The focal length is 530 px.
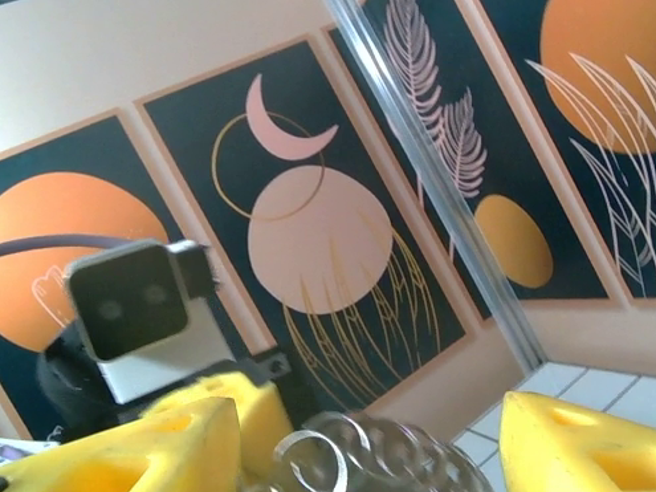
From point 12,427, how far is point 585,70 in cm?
87.4

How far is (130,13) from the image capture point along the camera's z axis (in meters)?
0.831

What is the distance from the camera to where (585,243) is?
740mm

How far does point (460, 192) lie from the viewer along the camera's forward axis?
3.090 feet

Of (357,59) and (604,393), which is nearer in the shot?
(604,393)

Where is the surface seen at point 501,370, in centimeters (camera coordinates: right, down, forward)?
(32.5, 23.3, 96.9)

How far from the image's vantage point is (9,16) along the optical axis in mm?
777

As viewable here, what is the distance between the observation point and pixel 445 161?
36.90 inches

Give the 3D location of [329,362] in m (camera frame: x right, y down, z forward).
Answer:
(0.003, 0.193, 0.880)

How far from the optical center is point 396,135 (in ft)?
3.138

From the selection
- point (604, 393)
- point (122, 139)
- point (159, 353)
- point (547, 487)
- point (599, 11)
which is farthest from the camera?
point (122, 139)

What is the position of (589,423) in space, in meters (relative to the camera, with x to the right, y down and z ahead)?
(0.038, 0.026, 0.075)

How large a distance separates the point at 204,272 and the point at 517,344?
2.826ft

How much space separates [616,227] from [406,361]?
41.5 cm

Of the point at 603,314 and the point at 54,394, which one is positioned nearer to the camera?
the point at 54,394

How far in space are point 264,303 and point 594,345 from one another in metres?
0.541

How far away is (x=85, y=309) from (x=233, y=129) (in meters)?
0.692

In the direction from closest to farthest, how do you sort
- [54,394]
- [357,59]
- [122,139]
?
[54,394] < [122,139] < [357,59]

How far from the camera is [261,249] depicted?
86.5 centimetres

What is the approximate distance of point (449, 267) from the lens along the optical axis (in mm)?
963

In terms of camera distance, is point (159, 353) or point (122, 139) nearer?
point (159, 353)

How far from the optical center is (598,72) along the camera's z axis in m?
0.588

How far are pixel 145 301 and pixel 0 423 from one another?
25.95 inches
